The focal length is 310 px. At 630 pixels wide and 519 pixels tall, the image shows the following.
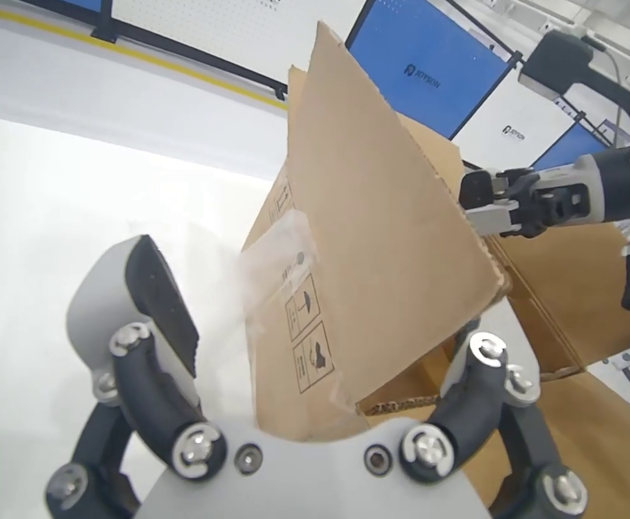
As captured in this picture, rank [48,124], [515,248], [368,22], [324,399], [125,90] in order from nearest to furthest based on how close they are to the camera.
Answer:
[324,399], [515,248], [48,124], [125,90], [368,22]

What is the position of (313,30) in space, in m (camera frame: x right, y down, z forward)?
(-0.013, -1.534, 1.937)

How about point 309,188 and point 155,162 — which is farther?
point 155,162

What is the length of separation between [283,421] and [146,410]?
0.581 ft

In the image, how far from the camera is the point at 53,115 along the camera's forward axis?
3.903 ft

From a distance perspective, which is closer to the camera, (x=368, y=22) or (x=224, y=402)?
(x=224, y=402)

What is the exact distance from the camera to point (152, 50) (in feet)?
6.004

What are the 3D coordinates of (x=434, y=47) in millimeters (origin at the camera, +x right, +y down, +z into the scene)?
(899, -1596, 2176)

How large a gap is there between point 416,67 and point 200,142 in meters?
1.792

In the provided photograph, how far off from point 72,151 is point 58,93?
1.374 m

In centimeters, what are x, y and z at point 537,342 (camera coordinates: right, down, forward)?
(26.0, 9.8, 35.7)

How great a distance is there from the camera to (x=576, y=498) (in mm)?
70

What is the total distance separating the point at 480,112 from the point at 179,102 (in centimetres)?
253.9

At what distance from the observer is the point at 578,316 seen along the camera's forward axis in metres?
0.335

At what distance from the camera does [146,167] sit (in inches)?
16.29

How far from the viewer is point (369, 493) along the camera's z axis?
64 millimetres

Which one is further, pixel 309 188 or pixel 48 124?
pixel 48 124

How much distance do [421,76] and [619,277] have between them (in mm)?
2559

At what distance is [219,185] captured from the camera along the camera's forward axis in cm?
46.0

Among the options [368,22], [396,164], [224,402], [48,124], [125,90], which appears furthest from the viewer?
[368,22]

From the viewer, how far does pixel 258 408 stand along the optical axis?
10.93 inches

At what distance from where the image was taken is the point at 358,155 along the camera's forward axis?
0.145 meters

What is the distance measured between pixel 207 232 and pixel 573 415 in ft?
1.348
